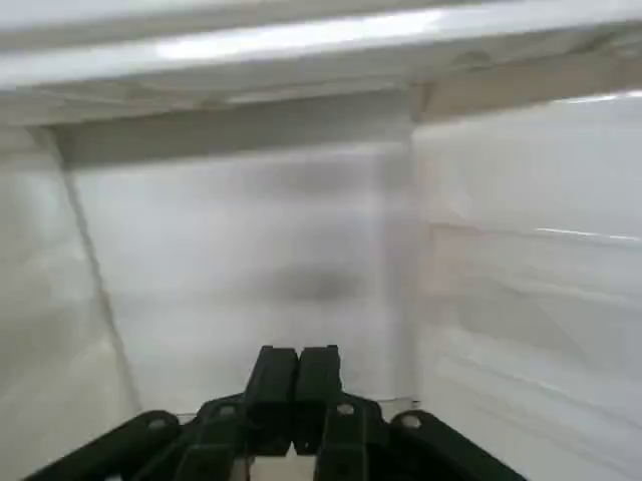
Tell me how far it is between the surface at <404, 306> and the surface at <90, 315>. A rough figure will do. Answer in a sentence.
The straight-line distance between the surface at <404, 306> and the surface at <90, 315> is 24 centimetres.

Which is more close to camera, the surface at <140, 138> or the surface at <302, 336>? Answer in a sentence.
Comparing the surface at <140, 138> with the surface at <302, 336>, the nearer to the camera is the surface at <140, 138>.

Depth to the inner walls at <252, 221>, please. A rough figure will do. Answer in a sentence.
The inner walls at <252, 221> lie at roughly 27 centimetres from the camera.

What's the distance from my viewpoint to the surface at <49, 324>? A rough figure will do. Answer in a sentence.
The picture puts the surface at <49, 324> at a depth of 27 centimetres.

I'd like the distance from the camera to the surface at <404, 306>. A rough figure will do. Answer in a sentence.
From the viewpoint of this photo, the surface at <404, 306> is 29 centimetres away.

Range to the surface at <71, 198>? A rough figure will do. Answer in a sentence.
The camera is separated from the surface at <71, 198> by 27 centimetres.

